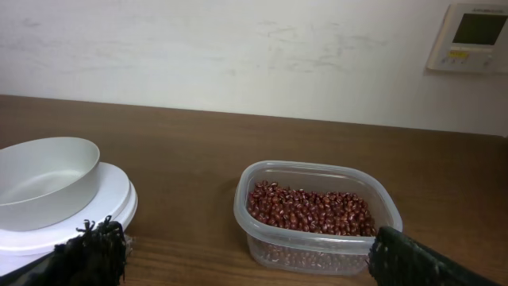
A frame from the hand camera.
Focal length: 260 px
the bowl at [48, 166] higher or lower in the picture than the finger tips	higher
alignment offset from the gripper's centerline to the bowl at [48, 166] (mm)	252 to the left; 86 down
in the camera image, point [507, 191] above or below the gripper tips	above
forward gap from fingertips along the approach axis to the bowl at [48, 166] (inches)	7.9
